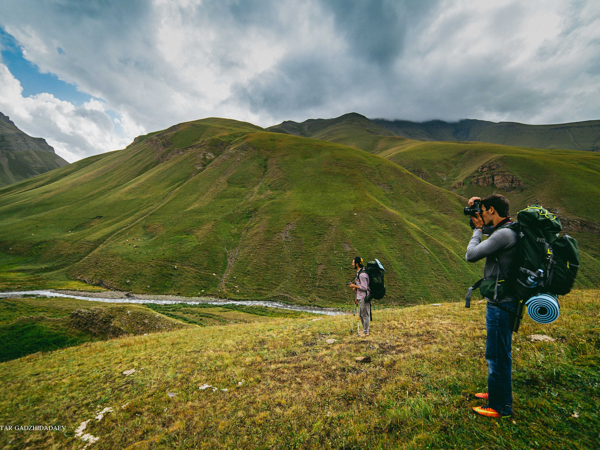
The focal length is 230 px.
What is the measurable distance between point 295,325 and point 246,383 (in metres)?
8.22

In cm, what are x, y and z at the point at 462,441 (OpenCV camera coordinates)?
(291, 389, 424)

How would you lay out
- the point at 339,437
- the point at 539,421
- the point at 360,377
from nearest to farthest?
the point at 539,421, the point at 339,437, the point at 360,377

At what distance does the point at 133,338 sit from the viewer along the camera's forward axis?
1641cm

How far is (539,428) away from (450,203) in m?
78.6

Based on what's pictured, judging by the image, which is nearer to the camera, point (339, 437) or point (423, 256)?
point (339, 437)

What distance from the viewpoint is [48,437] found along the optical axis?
6554 millimetres

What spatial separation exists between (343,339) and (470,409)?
7.17 m

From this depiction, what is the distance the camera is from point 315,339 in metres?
12.3

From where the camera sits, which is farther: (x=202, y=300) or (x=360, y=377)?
(x=202, y=300)

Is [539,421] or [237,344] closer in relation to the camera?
[539,421]

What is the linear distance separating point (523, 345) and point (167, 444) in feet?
36.2

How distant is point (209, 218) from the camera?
66.0 meters

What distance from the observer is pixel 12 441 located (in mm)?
6536

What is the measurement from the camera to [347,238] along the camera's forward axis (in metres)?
54.5

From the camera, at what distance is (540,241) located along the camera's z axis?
443 cm

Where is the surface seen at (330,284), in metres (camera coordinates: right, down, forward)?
(5.90, 11.65, 45.28)

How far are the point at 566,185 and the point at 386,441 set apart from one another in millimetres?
111540

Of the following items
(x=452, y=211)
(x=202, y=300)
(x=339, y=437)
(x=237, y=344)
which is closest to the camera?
(x=339, y=437)

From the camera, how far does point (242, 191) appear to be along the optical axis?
258 ft

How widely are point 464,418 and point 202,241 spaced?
59.4 metres

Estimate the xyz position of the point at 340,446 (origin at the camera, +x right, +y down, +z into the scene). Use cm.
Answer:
(87, 476, 503)

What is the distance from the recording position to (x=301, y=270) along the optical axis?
4914cm
